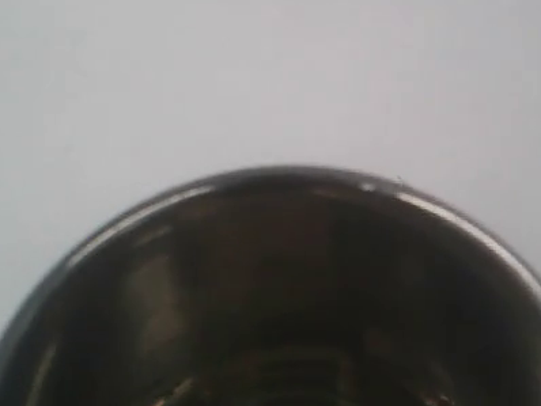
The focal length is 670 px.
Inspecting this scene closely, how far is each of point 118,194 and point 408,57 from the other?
0.475ft

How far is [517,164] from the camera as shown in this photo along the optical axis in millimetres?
268

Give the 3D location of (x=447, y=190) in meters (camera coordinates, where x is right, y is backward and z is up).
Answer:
(0.070, -0.265, 0.005)

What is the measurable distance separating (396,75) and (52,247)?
16.6 centimetres

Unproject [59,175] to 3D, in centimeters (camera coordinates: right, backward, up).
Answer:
(-9.1, -29.0, 1.2)

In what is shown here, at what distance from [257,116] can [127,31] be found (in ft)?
0.300

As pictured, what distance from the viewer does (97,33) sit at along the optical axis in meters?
0.340

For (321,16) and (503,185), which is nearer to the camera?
(503,185)

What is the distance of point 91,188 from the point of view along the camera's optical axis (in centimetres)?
28.4

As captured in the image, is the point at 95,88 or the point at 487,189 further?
the point at 95,88

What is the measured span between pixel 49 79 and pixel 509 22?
22.0 centimetres

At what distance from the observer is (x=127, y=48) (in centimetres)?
33.2

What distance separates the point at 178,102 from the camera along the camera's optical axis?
1.008 feet

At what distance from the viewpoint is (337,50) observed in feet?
1.034

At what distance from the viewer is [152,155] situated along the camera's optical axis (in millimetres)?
291

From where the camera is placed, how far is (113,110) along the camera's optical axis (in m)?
0.309

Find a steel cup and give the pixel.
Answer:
(283, 372)
